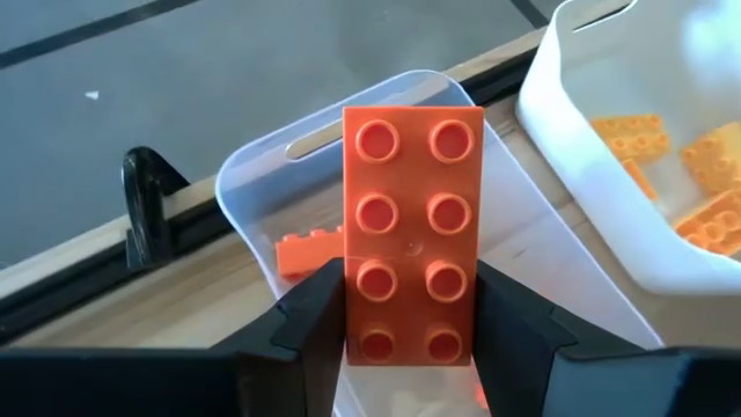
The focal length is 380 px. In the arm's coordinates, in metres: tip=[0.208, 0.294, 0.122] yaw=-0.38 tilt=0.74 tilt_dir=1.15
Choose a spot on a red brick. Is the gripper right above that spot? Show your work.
Red brick: pixel (412, 232)
Where the gripper would land: (407, 277)
Error right in the image ≈ -0.001 m
Error up in the image ≈ 0.005 m
Image right, in the arm's axes = (cos(yaw), sin(yaw)) = (cos(-0.38), sin(-0.38)) = (0.929, -0.371)
Image up, in the arm's axes = (-sin(yaw), cos(yaw)) = (0.371, 0.929)
Move = error right × image right + error up × image up = -0.001 × (0.929, -0.371) + 0.005 × (0.371, 0.929) = (0.001, 0.005) m
New position = tip + move = (0.208, 0.294) + (0.001, 0.005) = (0.209, 0.299) m
Distance to move = √(0.001² + 0.005²) = 0.005 m
Lined up (within 0.02 m)? 0.005 < 0.02, so yes
